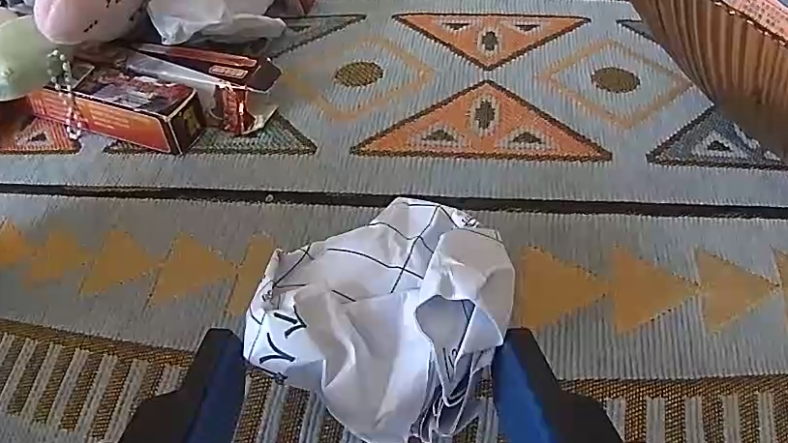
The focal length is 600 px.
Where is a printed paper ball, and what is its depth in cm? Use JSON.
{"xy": [386, 318], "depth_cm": 11.0}
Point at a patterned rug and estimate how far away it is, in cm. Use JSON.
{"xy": [551, 124], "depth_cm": 20.1}
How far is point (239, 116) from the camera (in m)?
0.21
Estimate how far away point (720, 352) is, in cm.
13.5
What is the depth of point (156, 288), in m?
0.17
